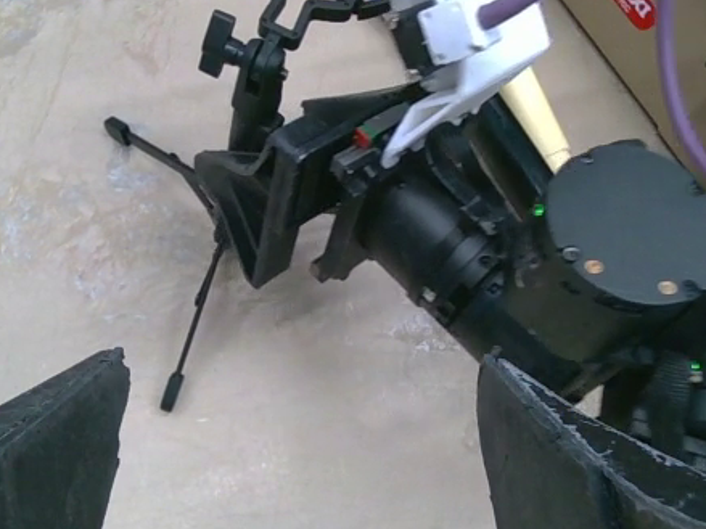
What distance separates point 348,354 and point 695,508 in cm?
37.7

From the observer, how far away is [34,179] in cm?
43.7

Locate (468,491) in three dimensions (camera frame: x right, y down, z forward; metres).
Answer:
(0.072, 0.141, 0.433)

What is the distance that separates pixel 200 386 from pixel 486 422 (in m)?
0.31

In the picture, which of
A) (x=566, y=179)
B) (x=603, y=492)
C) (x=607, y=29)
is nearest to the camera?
(x=603, y=492)

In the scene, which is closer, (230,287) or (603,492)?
(603,492)

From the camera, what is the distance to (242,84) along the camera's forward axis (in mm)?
303

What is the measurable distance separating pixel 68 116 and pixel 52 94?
0.068 ft

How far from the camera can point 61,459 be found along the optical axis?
109 mm

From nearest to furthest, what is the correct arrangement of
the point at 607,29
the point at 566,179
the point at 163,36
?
1. the point at 566,179
2. the point at 163,36
3. the point at 607,29

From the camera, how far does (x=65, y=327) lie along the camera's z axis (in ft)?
1.34

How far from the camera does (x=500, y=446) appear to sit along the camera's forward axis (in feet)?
0.41

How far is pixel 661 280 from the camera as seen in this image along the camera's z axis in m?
0.21

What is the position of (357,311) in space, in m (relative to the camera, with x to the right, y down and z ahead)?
(0.003, 0.031, 0.459)

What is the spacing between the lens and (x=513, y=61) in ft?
0.82

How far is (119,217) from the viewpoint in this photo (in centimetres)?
44.2

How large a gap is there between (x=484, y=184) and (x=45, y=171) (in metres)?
0.30

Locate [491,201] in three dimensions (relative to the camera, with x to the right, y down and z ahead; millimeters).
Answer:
(56, -26, 282)

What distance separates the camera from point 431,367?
0.46m

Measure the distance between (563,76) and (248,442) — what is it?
39.6 centimetres

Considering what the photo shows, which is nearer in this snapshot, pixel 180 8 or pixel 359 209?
pixel 359 209

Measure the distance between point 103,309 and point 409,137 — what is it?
0.25 metres

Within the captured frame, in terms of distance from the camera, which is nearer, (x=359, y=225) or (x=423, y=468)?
(x=359, y=225)
